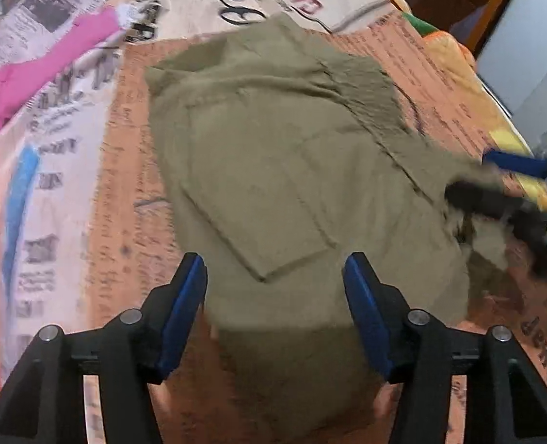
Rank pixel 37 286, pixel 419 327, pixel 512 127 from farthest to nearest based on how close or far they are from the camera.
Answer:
pixel 512 127
pixel 37 286
pixel 419 327

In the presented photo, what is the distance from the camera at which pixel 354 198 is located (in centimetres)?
15.0

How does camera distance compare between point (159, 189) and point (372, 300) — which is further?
point (159, 189)

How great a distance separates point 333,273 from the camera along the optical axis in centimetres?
13.3

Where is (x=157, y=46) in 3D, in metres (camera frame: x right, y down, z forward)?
(-0.137, -0.201, 0.284)

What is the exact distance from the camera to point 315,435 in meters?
0.104

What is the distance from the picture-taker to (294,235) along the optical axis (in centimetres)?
14.0

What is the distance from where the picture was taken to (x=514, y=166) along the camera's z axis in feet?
0.505

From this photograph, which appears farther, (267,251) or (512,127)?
(512,127)

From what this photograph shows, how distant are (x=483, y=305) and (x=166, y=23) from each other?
16.73 inches

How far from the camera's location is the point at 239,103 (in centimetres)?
17.4

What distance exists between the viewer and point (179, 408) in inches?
4.21

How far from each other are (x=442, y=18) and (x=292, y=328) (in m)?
2.228

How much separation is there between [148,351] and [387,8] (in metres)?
0.502

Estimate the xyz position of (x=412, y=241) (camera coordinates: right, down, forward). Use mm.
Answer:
(72, 12, 144)

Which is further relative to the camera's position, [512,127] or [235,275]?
[512,127]

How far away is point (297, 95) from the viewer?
0.591ft

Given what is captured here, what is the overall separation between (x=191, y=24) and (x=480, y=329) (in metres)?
0.411

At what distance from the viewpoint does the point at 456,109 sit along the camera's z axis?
0.977ft

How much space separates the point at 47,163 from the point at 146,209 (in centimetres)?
11.1

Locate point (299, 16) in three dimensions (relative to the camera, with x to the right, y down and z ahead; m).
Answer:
(0.036, -0.279, 0.335)

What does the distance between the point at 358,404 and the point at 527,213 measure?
0.112m

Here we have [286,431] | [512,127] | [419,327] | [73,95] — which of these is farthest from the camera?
[512,127]
